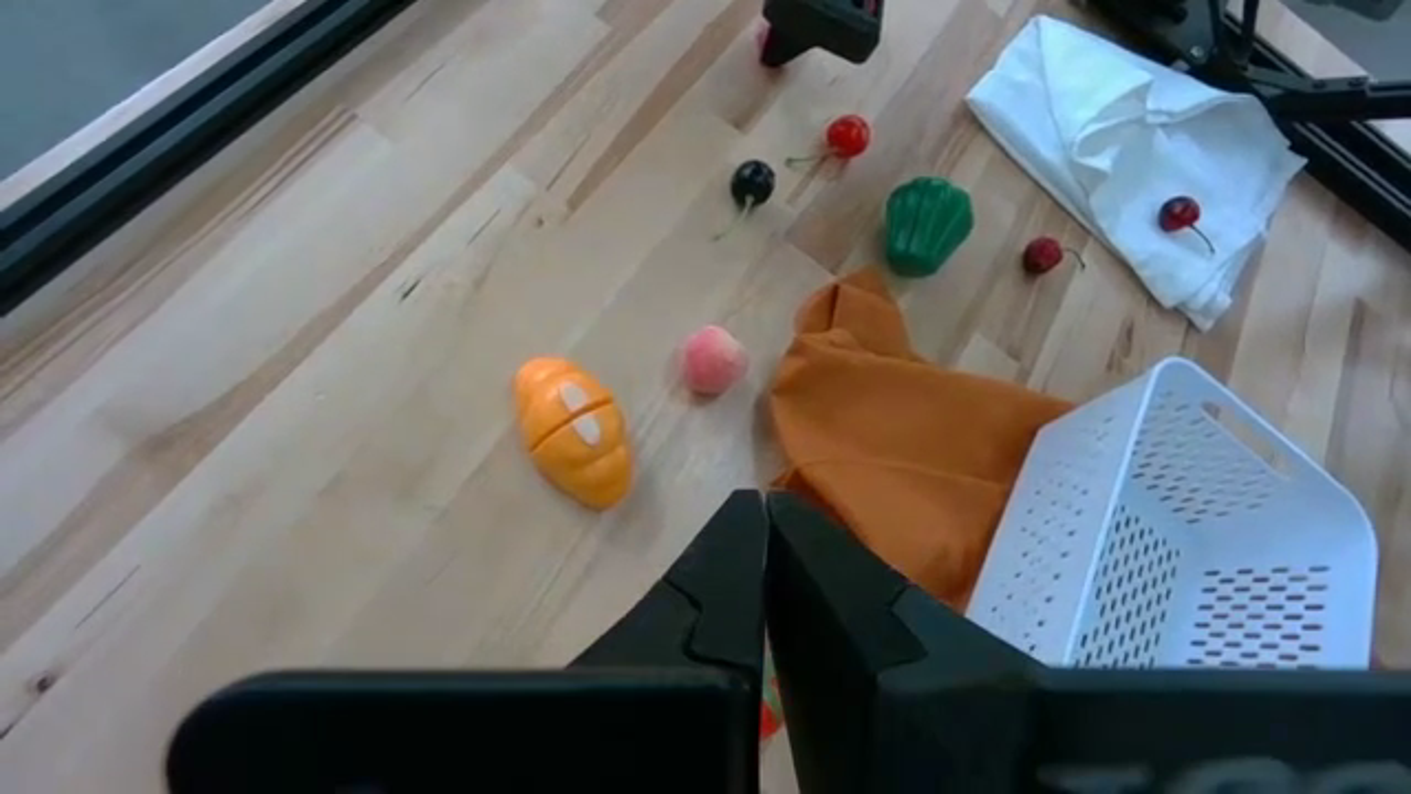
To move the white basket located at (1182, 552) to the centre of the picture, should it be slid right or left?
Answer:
left
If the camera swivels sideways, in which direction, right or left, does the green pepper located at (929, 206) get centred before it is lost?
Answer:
right
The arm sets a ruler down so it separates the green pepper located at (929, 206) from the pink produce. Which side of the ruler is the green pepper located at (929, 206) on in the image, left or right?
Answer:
right
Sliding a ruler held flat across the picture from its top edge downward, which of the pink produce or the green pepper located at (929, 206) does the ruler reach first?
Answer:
the green pepper
